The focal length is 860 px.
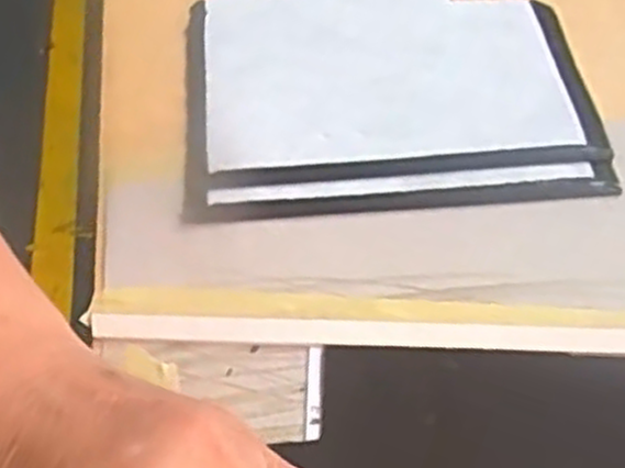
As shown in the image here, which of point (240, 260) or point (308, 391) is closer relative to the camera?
point (308, 391)

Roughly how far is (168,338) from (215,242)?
0.154 feet

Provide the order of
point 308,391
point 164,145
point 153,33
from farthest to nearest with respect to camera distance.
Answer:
point 153,33, point 164,145, point 308,391

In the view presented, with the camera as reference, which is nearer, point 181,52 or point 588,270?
point 588,270

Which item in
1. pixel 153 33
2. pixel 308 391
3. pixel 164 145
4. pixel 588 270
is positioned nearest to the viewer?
pixel 308 391

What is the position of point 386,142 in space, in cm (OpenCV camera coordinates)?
(3.0, -3.8, 36.2)

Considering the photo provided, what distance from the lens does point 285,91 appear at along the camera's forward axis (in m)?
0.383

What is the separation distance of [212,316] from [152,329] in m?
0.022

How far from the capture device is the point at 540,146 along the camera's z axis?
1.181ft

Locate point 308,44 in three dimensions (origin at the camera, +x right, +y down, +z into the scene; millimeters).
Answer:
(-2, -88, 405)

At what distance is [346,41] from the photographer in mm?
404

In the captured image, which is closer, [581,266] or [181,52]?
[581,266]

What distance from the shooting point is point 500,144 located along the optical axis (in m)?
0.363

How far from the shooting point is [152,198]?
1.154 ft

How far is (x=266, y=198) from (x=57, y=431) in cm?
14.9

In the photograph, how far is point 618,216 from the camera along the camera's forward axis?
0.342m

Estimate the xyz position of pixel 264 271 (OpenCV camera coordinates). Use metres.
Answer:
(-0.018, 0.014, 0.326)

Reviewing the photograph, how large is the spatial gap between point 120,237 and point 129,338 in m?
0.048

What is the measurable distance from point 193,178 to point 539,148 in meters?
0.142

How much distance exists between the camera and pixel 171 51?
0.403m

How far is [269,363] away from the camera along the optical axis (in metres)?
0.304

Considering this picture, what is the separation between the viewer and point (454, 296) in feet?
1.053

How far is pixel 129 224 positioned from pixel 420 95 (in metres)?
0.139
